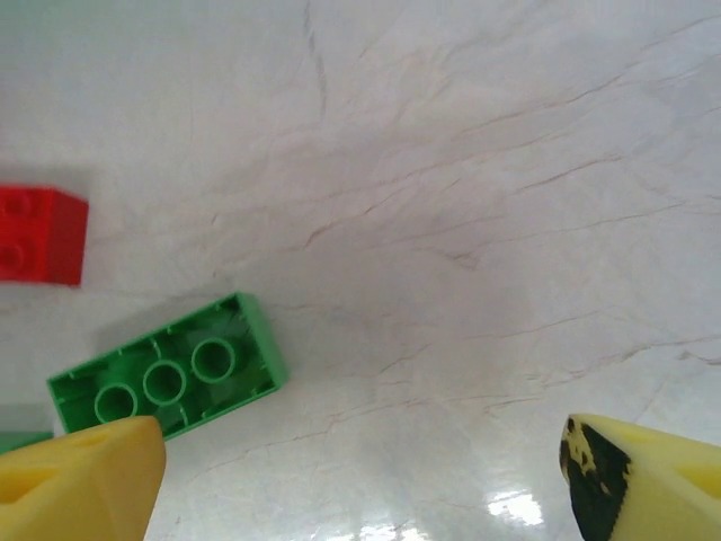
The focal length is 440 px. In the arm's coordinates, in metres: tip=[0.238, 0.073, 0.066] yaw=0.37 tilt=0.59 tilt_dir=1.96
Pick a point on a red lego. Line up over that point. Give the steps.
Red lego: pixel (43, 220)
Spot straight below the gripper: (364, 398)
Error right in the image ≈ -0.101 m
Error up in the image ≈ 0.058 m
Image right, in the arm's axes = (cos(yaw), sin(yaw)) = (cos(0.37), sin(0.37)) = (0.932, 0.362)
Image up, in the arm's axes = (-sin(yaw), cos(yaw)) = (-0.362, 0.932)
Move = error right × image right + error up × image up = -0.101 × (0.932, 0.362) + 0.058 × (-0.362, 0.932) = (-0.115, 0.017) m
Goal = tip + move = (0.238, 0.073) + (-0.115, 0.017) = (0.123, 0.090) m
Length of the move = √((-0.115)² + 0.017²) = 0.116 m
Already lined up (within 0.02 m)? 0.116 ≥ 0.02, so no
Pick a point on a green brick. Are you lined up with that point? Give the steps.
Green brick: pixel (214, 361)
Spot straight below the gripper: (364, 398)
Error right in the image ≈ -0.047 m
Error up in the image ≈ 0.014 m
Image right, in the arm's axes = (cos(yaw), sin(yaw)) = (cos(0.37), sin(0.37)) = (0.932, 0.362)
Image up, in the arm's axes = (-sin(yaw), cos(yaw)) = (-0.362, 0.932)
Move = error right × image right + error up × image up = -0.047 × (0.932, 0.362) + 0.014 × (-0.362, 0.932) = (-0.049, -0.004) m
Goal = tip + move = (0.238, 0.073) + (-0.049, -0.004) = (0.189, 0.069) m
Length of the move = √((-0.049)² + (-0.004)²) = 0.049 m
Lined up (within 0.02 m)? 0.049 ≥ 0.02, so no
